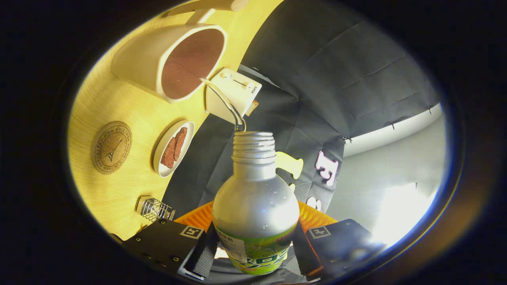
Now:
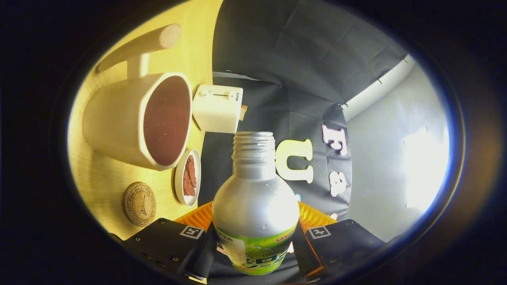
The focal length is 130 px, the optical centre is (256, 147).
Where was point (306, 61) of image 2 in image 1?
[331, 85]
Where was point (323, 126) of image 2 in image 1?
[320, 152]
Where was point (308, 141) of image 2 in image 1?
[301, 160]
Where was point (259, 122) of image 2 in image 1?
[263, 126]
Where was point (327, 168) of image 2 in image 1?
[308, 192]
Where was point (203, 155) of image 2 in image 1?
[197, 136]
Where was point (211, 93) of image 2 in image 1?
[232, 78]
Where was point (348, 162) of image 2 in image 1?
[330, 193]
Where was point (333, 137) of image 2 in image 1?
[325, 166]
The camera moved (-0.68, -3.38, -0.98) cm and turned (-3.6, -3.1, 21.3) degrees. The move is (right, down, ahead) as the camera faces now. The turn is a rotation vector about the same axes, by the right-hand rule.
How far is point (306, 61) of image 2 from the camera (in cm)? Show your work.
In image 1: (331, 85)
Lens distortion: too large to triangulate
Estimated depth ≈ 76.1 cm
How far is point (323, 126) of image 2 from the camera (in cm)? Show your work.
In image 1: (320, 152)
Lens distortion: too large to triangulate
Estimated depth ≈ 103.6 cm
